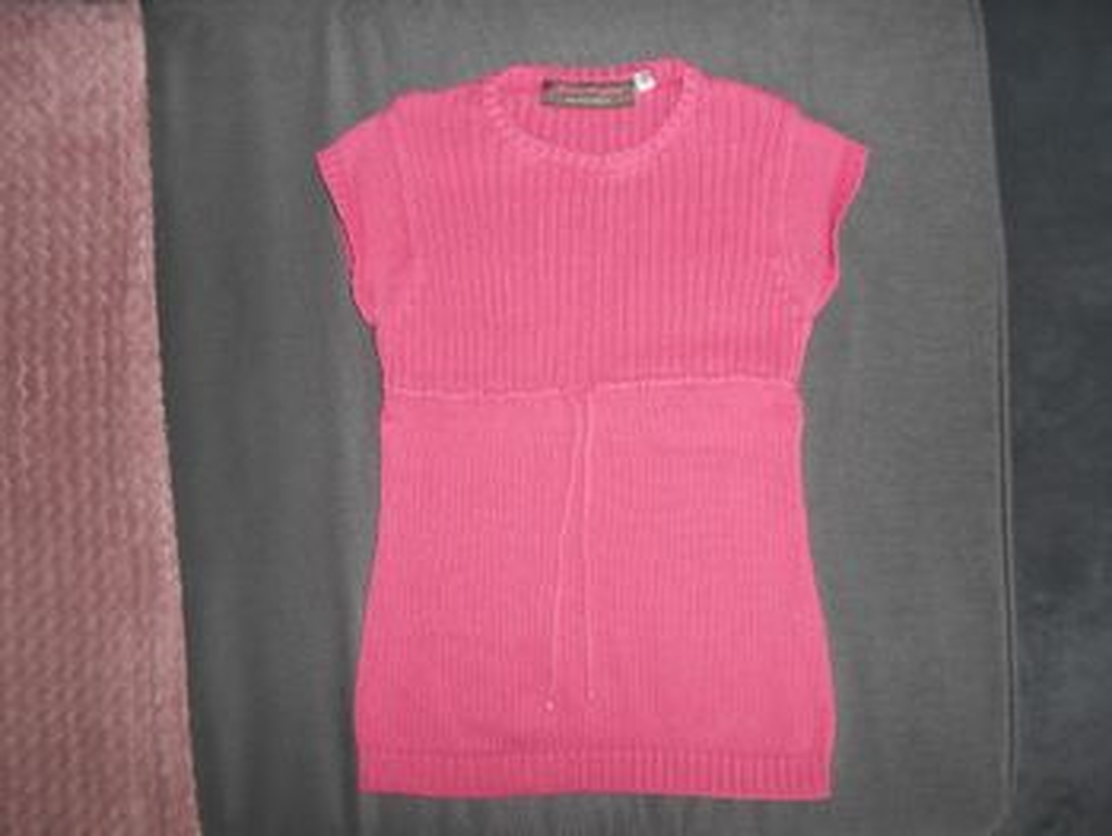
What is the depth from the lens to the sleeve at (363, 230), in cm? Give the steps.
Edges: (351, 129), (377, 325)
Physical size parallel to the image plane ≈ 17.5 cm
Size in the image = √((377 − 351)² + (325 − 129)²) = 198 px
Focal length ≈ 830 px
Depth = focal length × physical size / size in the image = 830 × 17.5 / 198 = 73.4 cm
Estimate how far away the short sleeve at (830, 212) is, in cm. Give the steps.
Edges: (796, 111), (816, 315)
Physical size parallel to the image plane ≈ 18.2 cm
Size in the image = √((816 − 796)² + (315 − 111)²) = 205 px
Depth = focal length × physical size / size in the image = 830 × 18.2 / 205 = 73.7 cm
